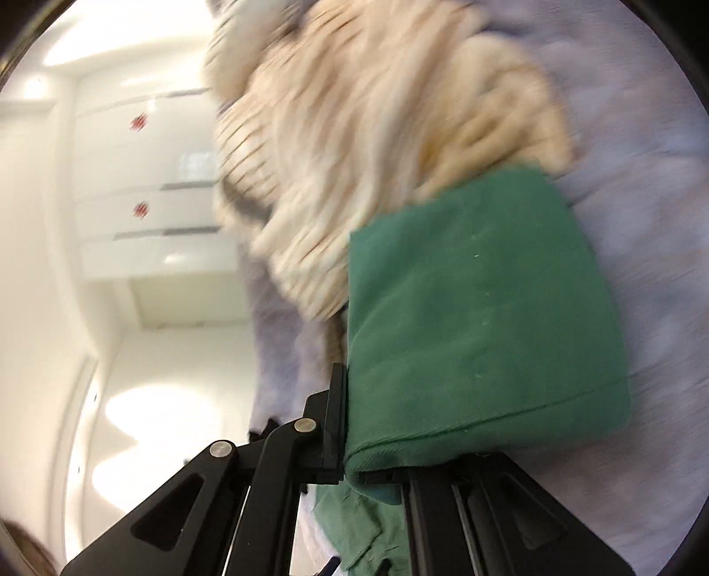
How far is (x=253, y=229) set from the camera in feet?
1.237

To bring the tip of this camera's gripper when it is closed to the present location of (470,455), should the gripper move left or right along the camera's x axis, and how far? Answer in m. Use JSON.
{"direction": "right", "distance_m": 0.033}

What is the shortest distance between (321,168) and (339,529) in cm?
67.6

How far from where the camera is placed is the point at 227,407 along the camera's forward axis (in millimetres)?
2041

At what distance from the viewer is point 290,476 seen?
0.193 feet

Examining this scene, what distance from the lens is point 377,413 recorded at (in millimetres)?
77

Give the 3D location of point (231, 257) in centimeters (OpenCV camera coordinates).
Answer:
(-100.2, -40.3, 217.3)

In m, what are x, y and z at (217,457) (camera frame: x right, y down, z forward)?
(-0.038, 0.044, 0.063)

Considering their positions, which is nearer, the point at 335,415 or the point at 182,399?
the point at 335,415

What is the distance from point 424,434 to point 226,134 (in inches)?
14.98

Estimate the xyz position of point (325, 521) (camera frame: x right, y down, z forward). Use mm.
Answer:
(-61, 573, 557)

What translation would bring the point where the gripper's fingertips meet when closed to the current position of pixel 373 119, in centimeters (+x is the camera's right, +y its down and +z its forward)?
(1.6, -16.9, 3.3)

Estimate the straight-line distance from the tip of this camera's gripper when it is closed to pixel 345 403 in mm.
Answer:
38

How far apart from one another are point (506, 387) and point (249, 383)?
2.535 m

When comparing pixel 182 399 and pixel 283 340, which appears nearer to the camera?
pixel 283 340

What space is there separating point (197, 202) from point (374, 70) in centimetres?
223.0

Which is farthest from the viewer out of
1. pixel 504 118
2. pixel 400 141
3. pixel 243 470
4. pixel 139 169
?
pixel 139 169

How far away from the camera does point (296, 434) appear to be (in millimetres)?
76

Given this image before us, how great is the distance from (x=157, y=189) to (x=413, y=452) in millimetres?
2477

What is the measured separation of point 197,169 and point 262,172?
2.036 meters

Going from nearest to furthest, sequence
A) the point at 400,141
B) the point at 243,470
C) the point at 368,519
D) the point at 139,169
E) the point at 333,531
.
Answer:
the point at 243,470, the point at 400,141, the point at 368,519, the point at 333,531, the point at 139,169

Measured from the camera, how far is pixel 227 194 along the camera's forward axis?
1.220 ft

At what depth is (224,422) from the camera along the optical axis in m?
1.921

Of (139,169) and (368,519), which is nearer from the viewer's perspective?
(368,519)

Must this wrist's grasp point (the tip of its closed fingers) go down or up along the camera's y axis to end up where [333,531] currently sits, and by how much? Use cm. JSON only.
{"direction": "down", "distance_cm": 52.6}

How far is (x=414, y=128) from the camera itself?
15.0 cm

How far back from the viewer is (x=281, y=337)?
68.8 cm
